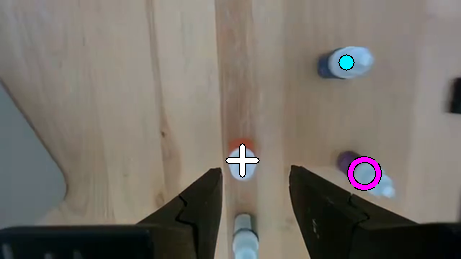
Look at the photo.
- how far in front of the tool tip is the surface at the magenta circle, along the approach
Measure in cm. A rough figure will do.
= 3
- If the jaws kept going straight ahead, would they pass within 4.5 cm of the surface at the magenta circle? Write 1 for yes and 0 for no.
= 0
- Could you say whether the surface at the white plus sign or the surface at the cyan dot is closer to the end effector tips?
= surface at the white plus sign
